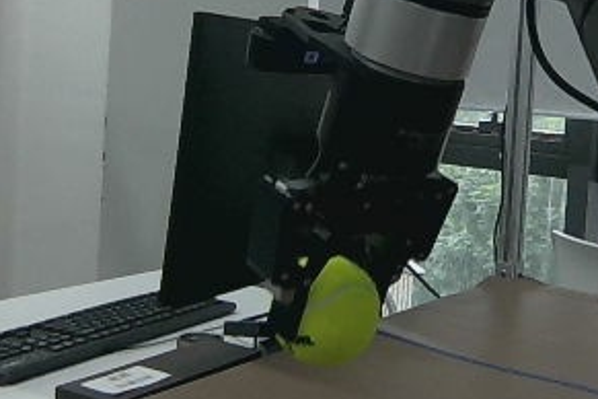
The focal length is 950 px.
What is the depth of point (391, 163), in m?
0.532
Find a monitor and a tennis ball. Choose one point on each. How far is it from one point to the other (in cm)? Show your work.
Monitor: at (247, 118), depth ≈ 110.1 cm
Tennis ball: at (338, 323), depth ≈ 53.7 cm
Offset across the image ≈ 19.4 cm
Depth offset = 110.1 - 53.7 = 56.4 cm
Total distance = √(offset across the image² + depth offset²) = √(19.4² + 56.4²) = 59.6 cm
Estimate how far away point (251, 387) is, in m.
0.871
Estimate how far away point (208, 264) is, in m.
1.072
